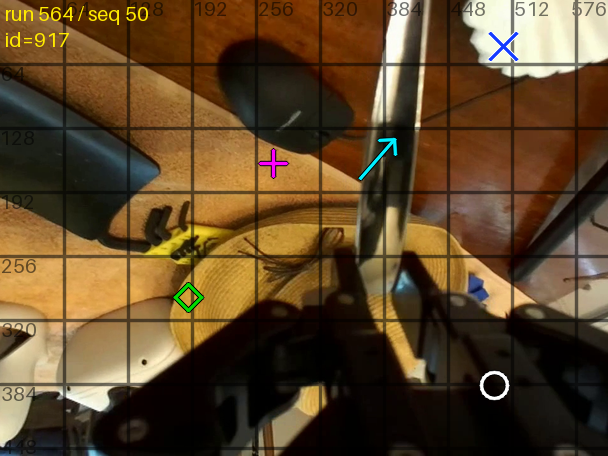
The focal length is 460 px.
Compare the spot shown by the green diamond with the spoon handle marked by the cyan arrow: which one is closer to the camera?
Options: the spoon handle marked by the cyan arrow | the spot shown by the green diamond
the spoon handle marked by the cyan arrow
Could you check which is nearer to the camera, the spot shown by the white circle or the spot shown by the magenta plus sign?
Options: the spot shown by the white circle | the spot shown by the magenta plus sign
the spot shown by the white circle
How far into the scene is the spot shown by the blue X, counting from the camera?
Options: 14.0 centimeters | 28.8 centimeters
28.8 centimeters
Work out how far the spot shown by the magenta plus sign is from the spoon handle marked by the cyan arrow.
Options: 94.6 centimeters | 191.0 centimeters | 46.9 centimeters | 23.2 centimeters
23.2 centimeters
